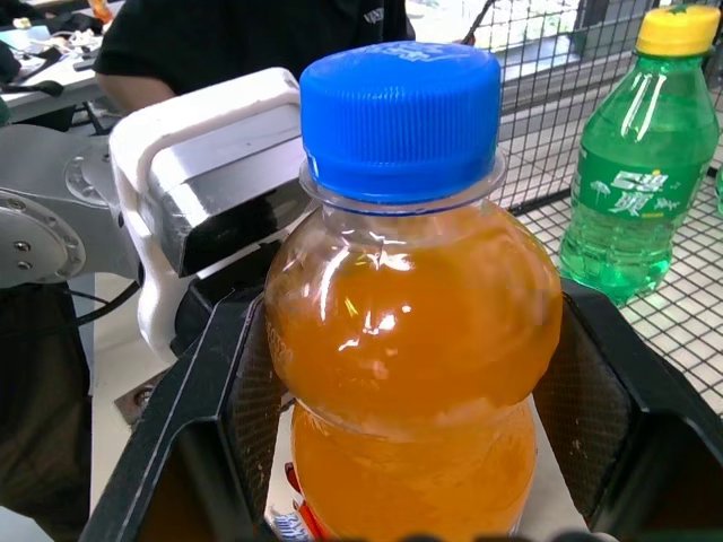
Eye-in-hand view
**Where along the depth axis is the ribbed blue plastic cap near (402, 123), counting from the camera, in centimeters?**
5.6 cm or so.

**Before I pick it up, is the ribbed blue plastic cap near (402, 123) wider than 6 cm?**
no

